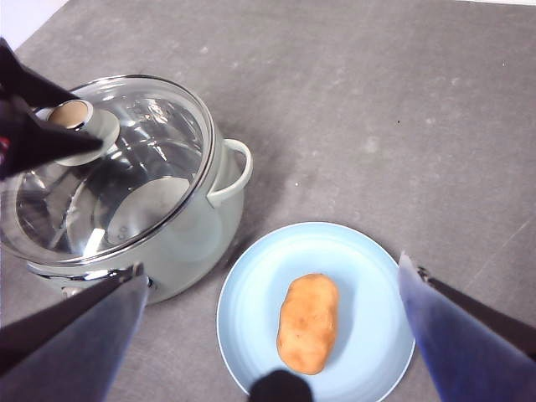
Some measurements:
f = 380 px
the plate at <252, 302> sideways correction	left by 2.4cm
fingertips to the plate at <252, 302> along approach axis	23.1cm
